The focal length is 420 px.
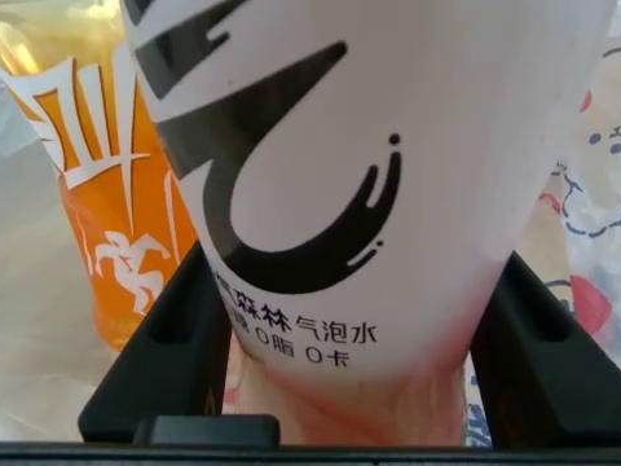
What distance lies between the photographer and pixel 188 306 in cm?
9.0

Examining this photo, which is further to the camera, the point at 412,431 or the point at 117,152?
the point at 117,152

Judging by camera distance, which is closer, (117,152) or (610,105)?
(117,152)

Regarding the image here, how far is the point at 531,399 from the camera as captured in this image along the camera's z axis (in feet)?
0.241

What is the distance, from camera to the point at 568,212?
0.491 feet

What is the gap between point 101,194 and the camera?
0.124 meters

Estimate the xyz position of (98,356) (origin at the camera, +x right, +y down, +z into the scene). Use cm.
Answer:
(-8.2, 4.8, 16.3)

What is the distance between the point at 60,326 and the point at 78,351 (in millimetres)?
15

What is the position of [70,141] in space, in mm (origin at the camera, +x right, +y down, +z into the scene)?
(-67, -25, 116)

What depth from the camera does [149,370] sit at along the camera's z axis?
0.240 feet

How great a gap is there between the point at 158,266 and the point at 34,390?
0.074 meters

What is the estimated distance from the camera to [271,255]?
0.209 feet

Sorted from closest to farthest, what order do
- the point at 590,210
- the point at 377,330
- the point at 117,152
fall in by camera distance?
the point at 377,330 → the point at 117,152 → the point at 590,210

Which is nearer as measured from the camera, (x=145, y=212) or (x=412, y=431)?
(x=412, y=431)

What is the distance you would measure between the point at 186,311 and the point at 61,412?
100 millimetres

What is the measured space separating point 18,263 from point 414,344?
0.196m

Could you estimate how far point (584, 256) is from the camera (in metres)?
0.140

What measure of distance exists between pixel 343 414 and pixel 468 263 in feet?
0.130

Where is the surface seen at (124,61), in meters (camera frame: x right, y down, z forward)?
(-0.048, -0.044, 0.107)

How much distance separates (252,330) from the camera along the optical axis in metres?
0.078

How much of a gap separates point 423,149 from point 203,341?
54 mm

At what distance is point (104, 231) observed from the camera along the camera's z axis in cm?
13.1

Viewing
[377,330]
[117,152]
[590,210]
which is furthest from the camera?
[590,210]
